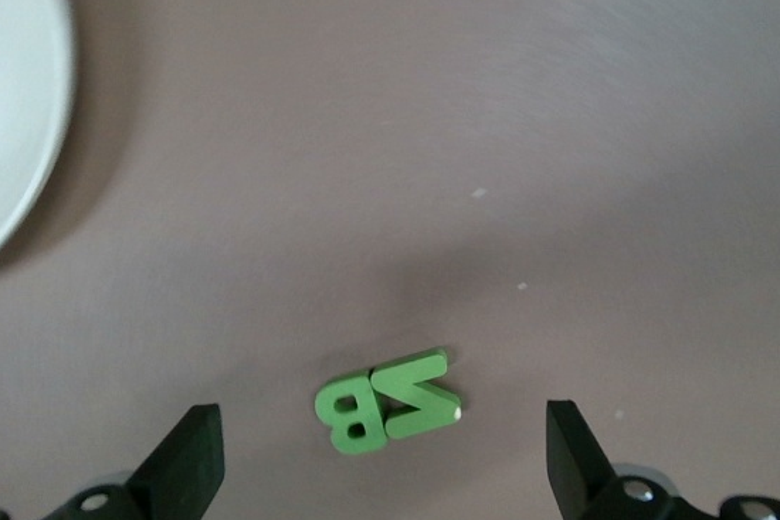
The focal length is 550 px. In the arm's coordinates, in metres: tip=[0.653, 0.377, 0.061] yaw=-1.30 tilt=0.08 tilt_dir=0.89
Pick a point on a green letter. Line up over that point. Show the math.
Green letter: at (434, 408)
Where the gripper would land: (399, 348)
Gap right in the image ~ 0.014 m
Gap up in the image ~ -0.023 m
Image right, in the arm's axes = (cos(yaw), sin(yaw)) = (cos(-1.30), sin(-1.30)) = (0.267, -0.964)
Image up, in the arm's axes = (-sin(yaw), cos(yaw)) = (0.964, 0.267)
Move = gap right * image right + gap up * image up = 0.014 * (0.267, -0.964) + (-0.023) * (0.964, 0.267) = (-0.018, -0.020) m
Goal = tip + move = (0.653, 0.377) + (-0.018, -0.020) = (0.635, 0.357) m
Length of the move = sqrt((-0.018)**2 + (-0.020)**2) = 0.027 m
Lined up to begin with (within 0.02 m)? 0.027 >= 0.02, so no
